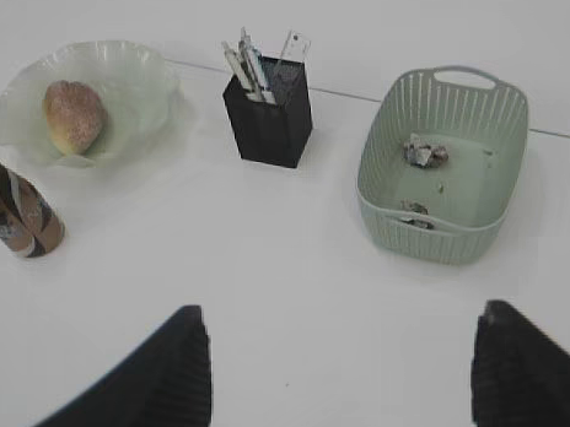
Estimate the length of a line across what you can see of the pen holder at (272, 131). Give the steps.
Physical size ≈ 9.5 cm
Edge pixels: (230, 119), (309, 108)
Size in the image = √((309 - 230)² + (119 - 108)²) = 80 px
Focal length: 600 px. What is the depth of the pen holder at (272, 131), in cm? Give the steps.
Depth = focal length × physical size / size in the image = 600 × 9.5 / 80 = 71.2 cm
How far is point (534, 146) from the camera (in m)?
0.723
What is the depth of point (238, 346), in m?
0.588
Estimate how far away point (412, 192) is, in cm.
69.0
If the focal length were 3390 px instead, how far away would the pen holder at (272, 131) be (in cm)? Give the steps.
Depth = focal length × physical size / size in the image = 3390 × 9.5 / 80 = 402.6 cm
